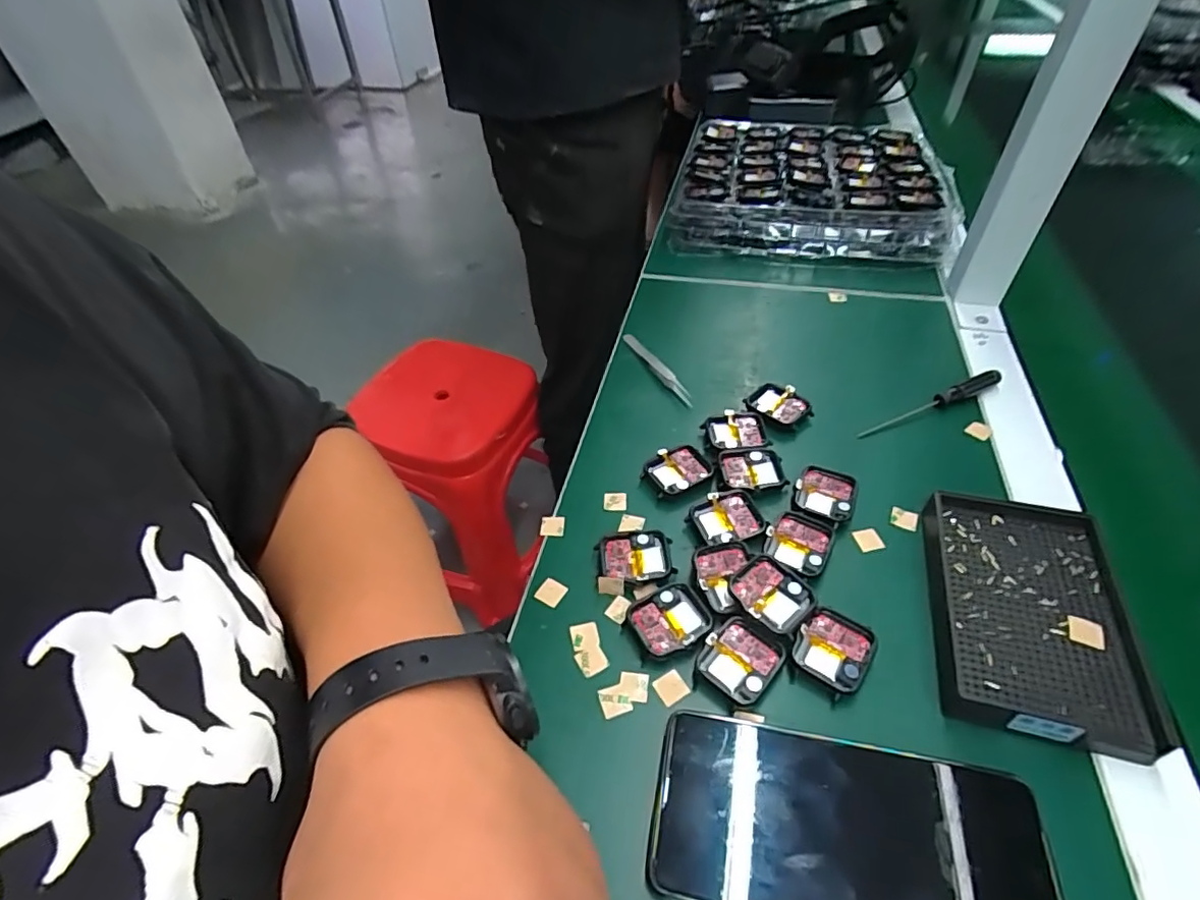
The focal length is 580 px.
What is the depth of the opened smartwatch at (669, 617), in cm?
33.4
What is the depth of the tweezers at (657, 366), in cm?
50.1
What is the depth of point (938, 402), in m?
0.44
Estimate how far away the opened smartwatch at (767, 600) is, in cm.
33.5
